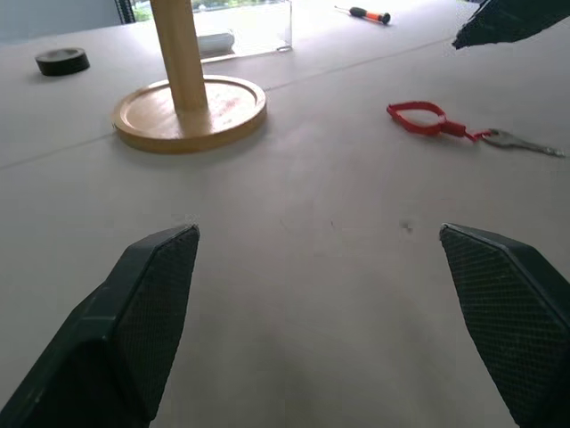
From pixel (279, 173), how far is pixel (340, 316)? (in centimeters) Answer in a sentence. Taking depth into account, pixel (279, 173) and pixel (340, 316) are 11.8 centimeters apart.
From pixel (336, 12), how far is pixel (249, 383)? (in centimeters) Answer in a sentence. Taking depth into account, pixel (336, 12) and pixel (249, 383) are 66.1 centimeters apart.
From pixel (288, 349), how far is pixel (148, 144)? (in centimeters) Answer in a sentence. Taking depth into account, pixel (288, 349) and pixel (148, 144) are 19.8 centimeters apart.
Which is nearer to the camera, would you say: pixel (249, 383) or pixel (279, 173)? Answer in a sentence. Comparing how far pixel (249, 383) and pixel (279, 173) are from the camera, the nearer is pixel (249, 383).
